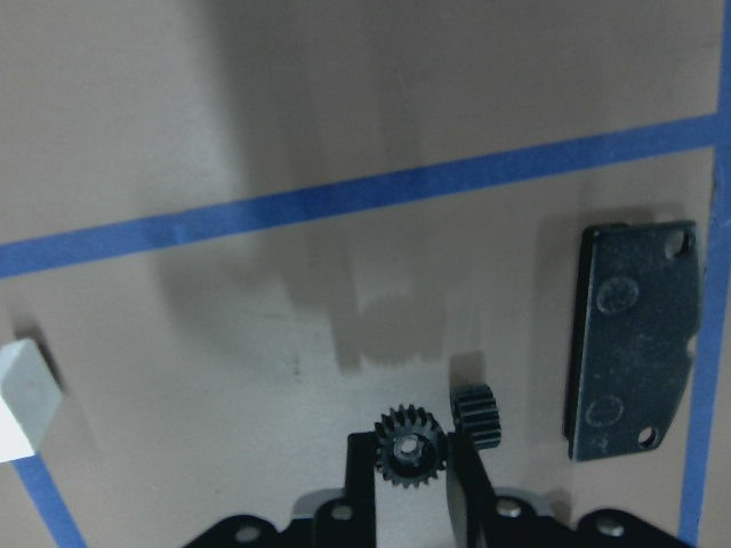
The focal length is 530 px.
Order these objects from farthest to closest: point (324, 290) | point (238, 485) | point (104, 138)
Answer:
point (238, 485) > point (324, 290) > point (104, 138)

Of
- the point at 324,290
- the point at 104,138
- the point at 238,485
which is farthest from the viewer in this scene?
the point at 238,485

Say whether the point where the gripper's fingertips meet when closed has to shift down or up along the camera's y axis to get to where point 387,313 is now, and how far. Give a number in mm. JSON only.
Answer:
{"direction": "up", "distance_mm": 45}

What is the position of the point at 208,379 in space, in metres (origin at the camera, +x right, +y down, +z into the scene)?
(-0.053, 0.034, 0.176)

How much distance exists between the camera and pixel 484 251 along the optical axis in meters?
0.170

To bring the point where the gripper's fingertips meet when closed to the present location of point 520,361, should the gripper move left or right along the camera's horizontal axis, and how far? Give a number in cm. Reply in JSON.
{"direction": "right", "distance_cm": 4.1}

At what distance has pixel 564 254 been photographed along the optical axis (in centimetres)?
17.4

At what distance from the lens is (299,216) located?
0.159 m

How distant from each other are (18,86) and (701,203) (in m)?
0.205

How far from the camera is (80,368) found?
16.9cm

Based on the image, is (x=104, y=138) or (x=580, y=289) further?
(x=580, y=289)

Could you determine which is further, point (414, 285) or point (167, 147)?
point (414, 285)

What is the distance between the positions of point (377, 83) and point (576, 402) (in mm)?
125

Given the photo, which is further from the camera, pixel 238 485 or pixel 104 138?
pixel 238 485

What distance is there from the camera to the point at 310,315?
17.2 cm

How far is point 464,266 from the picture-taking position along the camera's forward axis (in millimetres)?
171

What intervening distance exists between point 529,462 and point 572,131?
0.408 ft

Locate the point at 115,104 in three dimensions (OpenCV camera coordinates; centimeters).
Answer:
(-6.8, -4.6, 14.2)

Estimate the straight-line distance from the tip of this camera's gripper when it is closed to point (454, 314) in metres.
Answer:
0.050

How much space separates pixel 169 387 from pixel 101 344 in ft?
0.084

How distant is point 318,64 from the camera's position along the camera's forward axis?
144mm

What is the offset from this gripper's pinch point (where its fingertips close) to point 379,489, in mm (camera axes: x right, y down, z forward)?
(-8, 24, 41)

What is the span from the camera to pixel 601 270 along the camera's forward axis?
16.5cm

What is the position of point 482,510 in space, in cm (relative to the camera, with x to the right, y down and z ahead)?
(2.5, 5.1, 11.4)

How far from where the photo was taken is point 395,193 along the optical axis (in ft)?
0.525

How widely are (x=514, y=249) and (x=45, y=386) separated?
0.153 m

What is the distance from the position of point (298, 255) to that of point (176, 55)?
6.4 centimetres
